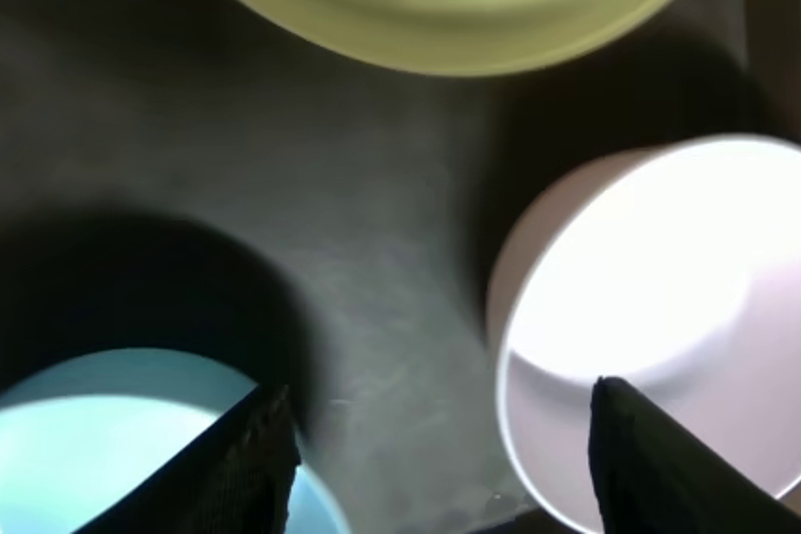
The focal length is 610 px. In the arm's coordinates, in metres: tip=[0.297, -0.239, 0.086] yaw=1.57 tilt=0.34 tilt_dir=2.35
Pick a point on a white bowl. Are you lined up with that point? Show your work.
White bowl: pixel (689, 273)
Where the gripper would land: (349, 247)
Gap right in the image: about 0.111 m
Gap up in the image: about -0.013 m
Image right, in the arm's axes = (cos(yaw), sin(yaw)) = (cos(1.57), sin(1.57)) = (0.001, 1.000)
Image up, in the arm's axes = (-sin(yaw), cos(yaw)) = (-1.000, 0.001)
Move = gap right * image right + gap up * image up = 0.111 * (0.001, 1.000) + (-0.013) * (-1.000, 0.001) = (0.013, 0.111) m
Goal = tip + move = (0.297, -0.239) + (0.013, 0.111) = (0.310, -0.128) m
Distance to move = sqrt(0.013^2 + 0.111^2) = 0.112 m
Lined up (within 0.02 m)? 0.112 >= 0.02, so no
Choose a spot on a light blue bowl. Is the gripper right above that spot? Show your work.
Light blue bowl: pixel (28, 467)
Where the gripper would land: (349, 247)
Gap right in the image: about -0.094 m
Gap up in the image: about -0.060 m
Image right, in the arm's axes = (cos(yaw), sin(yaw)) = (cos(1.57), sin(1.57)) = (0.001, 1.000)
Image up, in the arm's axes = (-sin(yaw), cos(yaw)) = (-1.000, 0.001)
Move = gap right * image right + gap up * image up = -0.094 * (0.001, 1.000) + (-0.060) * (-1.000, 0.001) = (0.060, -0.094) m
Goal = tip + move = (0.297, -0.239) + (0.060, -0.094) = (0.357, -0.333) m
Distance to move = sqrt(0.060^2 + (-0.094)^2) = 0.112 m
Lined up (within 0.02 m)? 0.112 >= 0.02, so no
